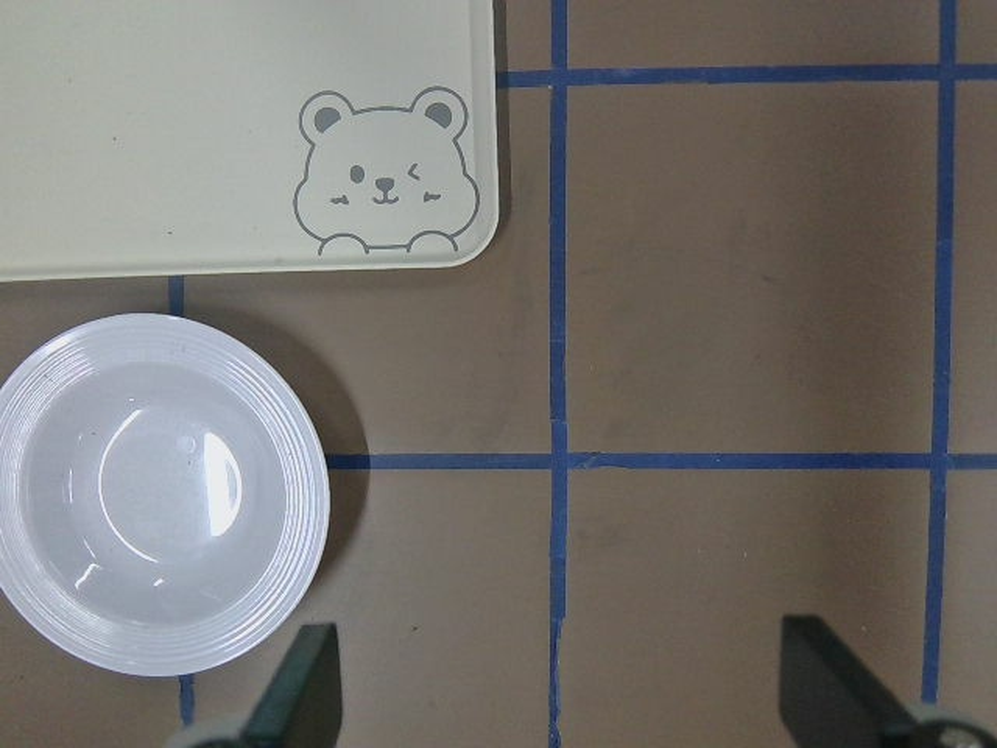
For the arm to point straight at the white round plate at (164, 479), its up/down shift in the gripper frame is 37 millimetres down.
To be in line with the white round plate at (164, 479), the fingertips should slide 230 millimetres to the left.
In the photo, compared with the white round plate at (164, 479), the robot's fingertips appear lower.
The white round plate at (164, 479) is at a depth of 462 millimetres.
